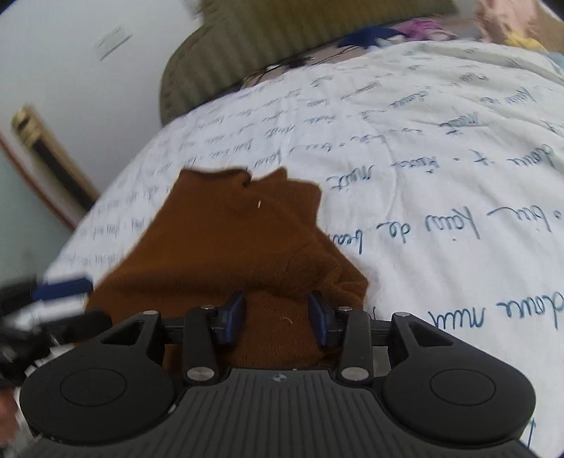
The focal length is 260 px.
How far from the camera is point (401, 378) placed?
0.05m

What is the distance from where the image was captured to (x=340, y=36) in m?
1.05

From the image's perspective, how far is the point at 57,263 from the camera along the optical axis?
0.43m

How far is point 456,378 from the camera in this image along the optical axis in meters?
0.05

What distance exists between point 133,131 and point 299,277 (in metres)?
1.23

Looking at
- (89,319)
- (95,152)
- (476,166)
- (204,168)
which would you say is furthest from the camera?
(95,152)

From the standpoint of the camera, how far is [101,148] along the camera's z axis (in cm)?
97.7

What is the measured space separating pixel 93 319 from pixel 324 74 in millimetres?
503

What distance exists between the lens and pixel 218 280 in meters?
0.15

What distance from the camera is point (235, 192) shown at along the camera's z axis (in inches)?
8.53

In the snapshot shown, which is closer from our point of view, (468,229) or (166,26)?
(468,229)

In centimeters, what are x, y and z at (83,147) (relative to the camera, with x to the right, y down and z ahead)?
(-95.1, -42.6, 92.6)

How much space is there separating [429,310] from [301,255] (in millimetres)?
83

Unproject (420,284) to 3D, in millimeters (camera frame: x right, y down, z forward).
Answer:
(83, 29, 145)

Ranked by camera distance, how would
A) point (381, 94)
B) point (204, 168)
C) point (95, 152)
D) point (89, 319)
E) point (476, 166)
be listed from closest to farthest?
point (89, 319)
point (476, 166)
point (381, 94)
point (204, 168)
point (95, 152)

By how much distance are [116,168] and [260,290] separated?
1.27m

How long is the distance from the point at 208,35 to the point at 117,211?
0.93 m

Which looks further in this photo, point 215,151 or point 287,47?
point 287,47

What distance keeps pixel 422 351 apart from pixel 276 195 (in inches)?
7.00

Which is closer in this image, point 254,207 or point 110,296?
point 110,296

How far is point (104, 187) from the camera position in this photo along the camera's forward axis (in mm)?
1076

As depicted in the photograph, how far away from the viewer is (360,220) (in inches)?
7.92

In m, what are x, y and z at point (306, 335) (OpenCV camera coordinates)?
(0.011, 0.047, 0.120)
